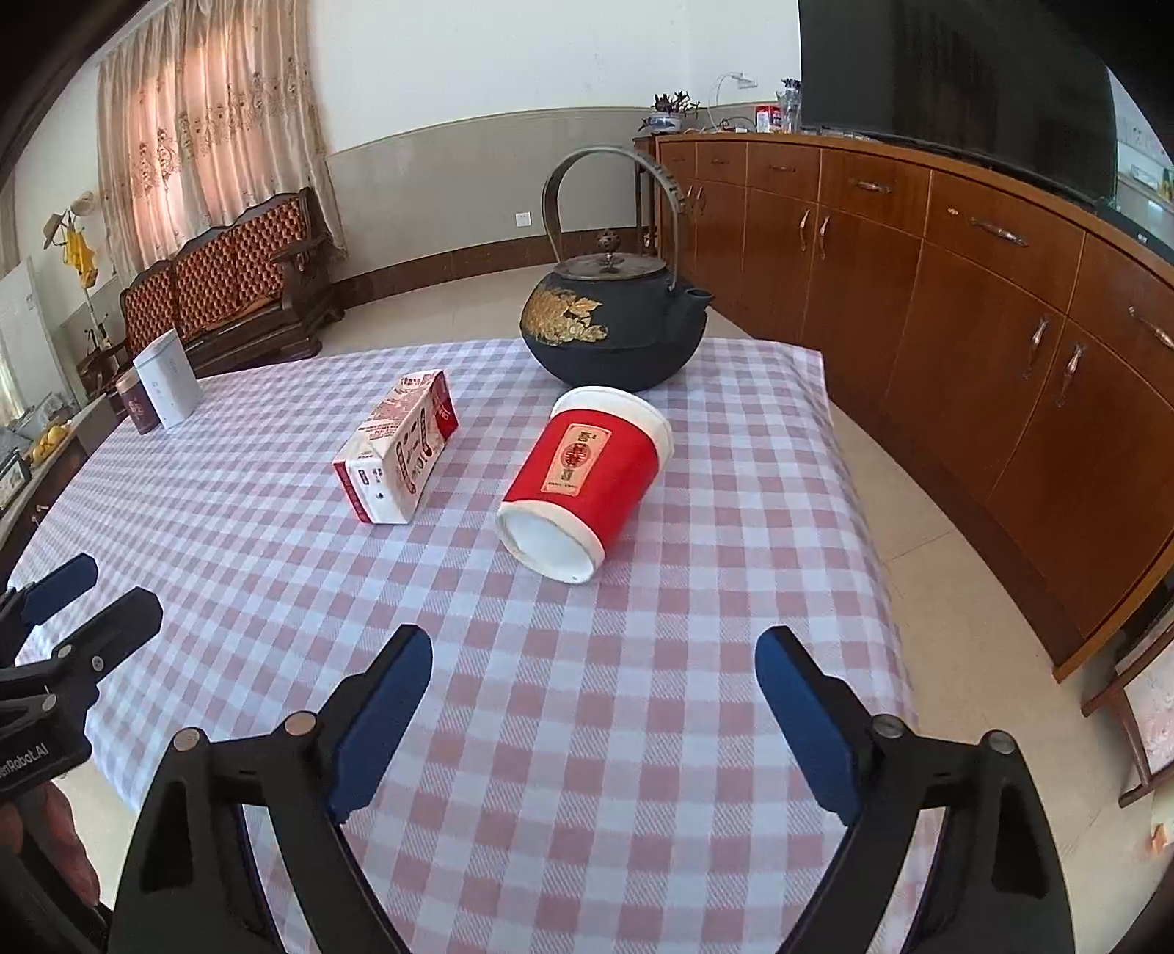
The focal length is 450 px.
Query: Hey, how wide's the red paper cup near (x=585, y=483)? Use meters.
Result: Best guess: 0.058 meters.
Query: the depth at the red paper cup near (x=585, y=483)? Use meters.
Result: The camera is 0.195 meters from the red paper cup near (x=585, y=483).
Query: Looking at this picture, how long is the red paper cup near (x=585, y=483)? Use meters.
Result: About 0.101 meters, I think.
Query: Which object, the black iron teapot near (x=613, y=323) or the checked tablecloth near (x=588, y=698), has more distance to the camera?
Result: The black iron teapot is farther.
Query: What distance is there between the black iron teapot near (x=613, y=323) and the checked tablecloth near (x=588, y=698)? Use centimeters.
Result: About 23.1 centimeters.
